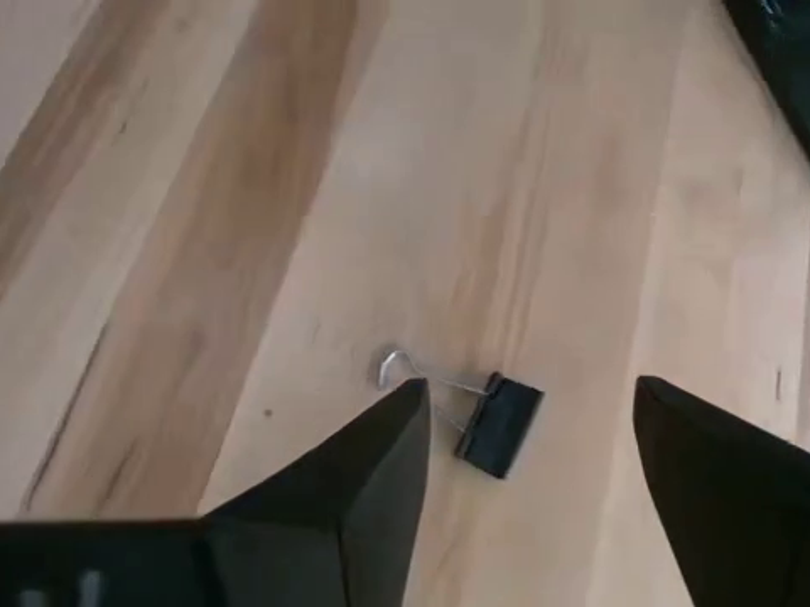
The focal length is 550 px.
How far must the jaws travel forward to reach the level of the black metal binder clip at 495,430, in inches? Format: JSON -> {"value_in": 2.4}
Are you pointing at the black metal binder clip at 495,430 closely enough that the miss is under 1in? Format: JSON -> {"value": false}
